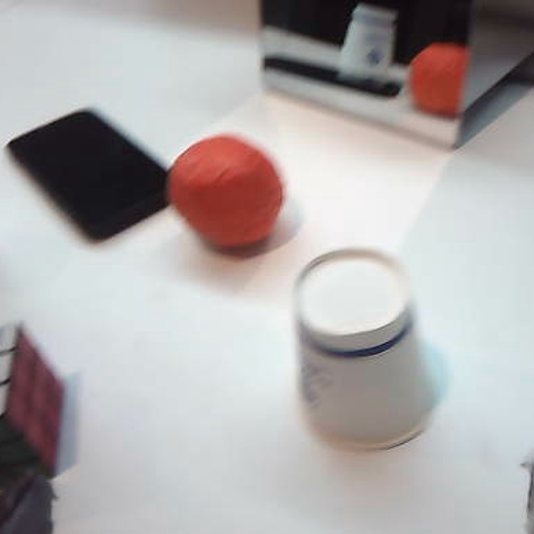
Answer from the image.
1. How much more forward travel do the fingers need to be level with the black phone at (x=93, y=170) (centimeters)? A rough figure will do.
37 centimeters
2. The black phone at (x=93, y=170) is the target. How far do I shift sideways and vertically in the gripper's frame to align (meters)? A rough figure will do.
0.20 meters left; 0.13 meters down
